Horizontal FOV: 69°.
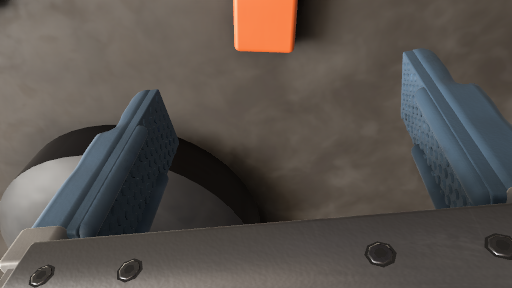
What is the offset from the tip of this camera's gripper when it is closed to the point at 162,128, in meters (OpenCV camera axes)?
(-0.048, 0.011, -0.001)

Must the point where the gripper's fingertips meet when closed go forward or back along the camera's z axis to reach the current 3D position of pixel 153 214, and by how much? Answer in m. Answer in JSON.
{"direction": "back", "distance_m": 0.024}

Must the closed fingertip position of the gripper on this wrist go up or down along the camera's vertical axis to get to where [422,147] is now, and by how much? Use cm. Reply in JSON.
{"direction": "down", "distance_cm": 1.9}

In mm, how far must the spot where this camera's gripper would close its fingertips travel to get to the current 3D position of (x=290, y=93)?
184

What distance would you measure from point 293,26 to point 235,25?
4.3 cm

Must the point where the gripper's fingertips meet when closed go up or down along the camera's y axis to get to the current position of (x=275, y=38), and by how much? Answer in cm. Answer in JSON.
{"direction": "up", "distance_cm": 6.1}

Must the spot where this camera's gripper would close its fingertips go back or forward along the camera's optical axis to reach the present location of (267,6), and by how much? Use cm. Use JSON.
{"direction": "forward", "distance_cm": 11.2}

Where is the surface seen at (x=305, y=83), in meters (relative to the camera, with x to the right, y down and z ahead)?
(0.043, -0.053, 0.326)

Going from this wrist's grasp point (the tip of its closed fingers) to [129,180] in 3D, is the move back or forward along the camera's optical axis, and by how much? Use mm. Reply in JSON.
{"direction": "back", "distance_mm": 31}

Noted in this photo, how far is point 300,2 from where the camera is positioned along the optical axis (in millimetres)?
286

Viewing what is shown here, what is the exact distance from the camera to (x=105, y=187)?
10.6 centimetres

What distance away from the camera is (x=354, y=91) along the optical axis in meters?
0.327

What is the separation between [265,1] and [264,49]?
35 mm

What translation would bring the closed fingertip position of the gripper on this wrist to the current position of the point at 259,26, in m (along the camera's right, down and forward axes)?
(-0.007, -0.069, 0.120)

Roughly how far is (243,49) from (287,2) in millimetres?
48

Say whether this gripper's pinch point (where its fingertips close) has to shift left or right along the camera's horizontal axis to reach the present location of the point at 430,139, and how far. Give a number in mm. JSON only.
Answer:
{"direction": "right", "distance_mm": 43}

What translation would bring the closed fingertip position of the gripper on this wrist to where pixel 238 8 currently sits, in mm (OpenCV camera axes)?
(-22, -79, 114)

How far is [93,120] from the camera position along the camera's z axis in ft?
1.197

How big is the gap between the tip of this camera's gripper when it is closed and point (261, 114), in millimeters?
196

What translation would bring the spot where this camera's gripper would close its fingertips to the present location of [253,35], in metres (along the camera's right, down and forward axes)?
(-0.011, -0.063, 0.125)
